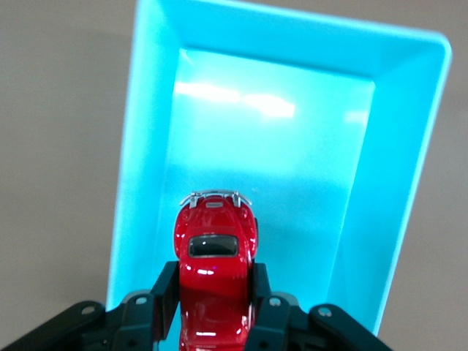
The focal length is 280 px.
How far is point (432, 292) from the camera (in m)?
0.347
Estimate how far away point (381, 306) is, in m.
0.244
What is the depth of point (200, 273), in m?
0.136
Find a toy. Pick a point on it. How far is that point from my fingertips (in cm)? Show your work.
Where the fingertips would meet: pixel (217, 279), depth ≈ 16.4 cm
Toy: pixel (215, 263), depth ≈ 13.6 cm
Forward = object depth - fingertip depth = 13.6 - 16.4 = -2.8 cm
Right of the fingertips ≈ 0.1 cm
Down from the fingertips ≈ -1.8 cm
Total distance = √(forward² + right² + down²) = √((-2.8)² + 0.1² + (-1.8)²) = 3.3 cm
